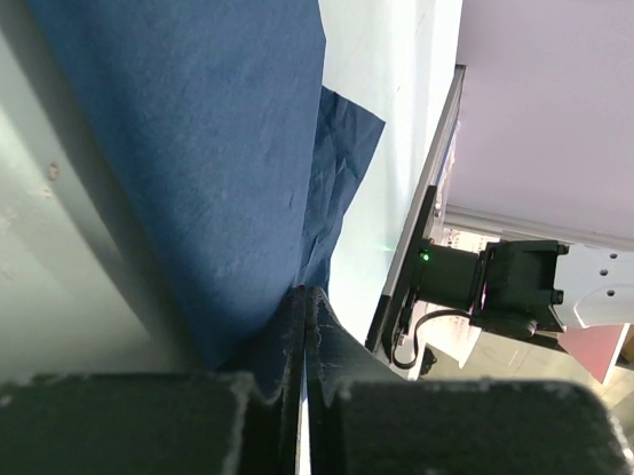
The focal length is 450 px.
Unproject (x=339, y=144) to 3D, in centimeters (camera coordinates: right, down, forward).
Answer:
(0.8, -3.4, 16.4)

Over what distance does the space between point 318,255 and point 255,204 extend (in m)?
0.074

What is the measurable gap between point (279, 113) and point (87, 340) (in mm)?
61

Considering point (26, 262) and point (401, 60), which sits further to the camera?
point (401, 60)

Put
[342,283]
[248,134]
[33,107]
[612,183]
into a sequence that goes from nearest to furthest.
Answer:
[33,107] < [248,134] < [342,283] < [612,183]

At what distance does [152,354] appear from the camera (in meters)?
0.097

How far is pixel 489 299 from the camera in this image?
426 millimetres

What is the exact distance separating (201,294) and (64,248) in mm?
29

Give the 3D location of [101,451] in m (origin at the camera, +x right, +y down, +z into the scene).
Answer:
(-0.015, 0.015, 0.030)

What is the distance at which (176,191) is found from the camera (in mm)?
75

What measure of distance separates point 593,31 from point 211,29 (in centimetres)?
61.3

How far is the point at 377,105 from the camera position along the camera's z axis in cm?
23.7

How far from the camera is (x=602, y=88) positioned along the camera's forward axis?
1.899 feet

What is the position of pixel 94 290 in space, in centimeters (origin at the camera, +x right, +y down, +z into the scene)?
(-3.9, 0.9, 7.8)

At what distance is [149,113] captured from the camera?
0.065 m

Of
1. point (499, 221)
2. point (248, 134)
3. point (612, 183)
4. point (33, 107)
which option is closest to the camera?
point (33, 107)

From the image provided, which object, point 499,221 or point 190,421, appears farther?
point 499,221

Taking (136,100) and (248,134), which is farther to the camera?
(248,134)

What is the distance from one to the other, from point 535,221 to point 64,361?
2.729 feet

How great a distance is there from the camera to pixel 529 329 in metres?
0.408

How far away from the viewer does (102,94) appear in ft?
0.200

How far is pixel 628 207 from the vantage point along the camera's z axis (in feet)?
2.286
